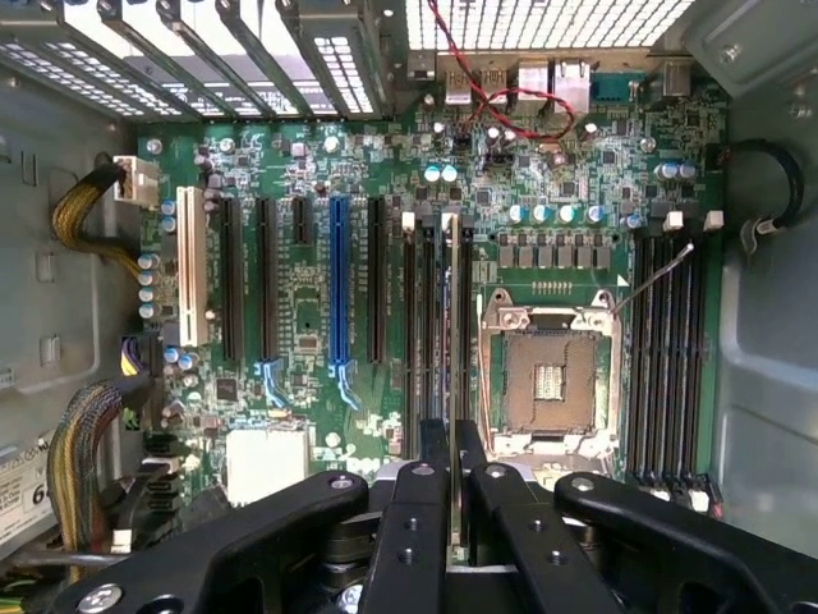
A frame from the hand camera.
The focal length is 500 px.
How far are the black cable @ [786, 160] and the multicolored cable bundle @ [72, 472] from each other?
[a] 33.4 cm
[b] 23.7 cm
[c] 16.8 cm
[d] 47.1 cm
a
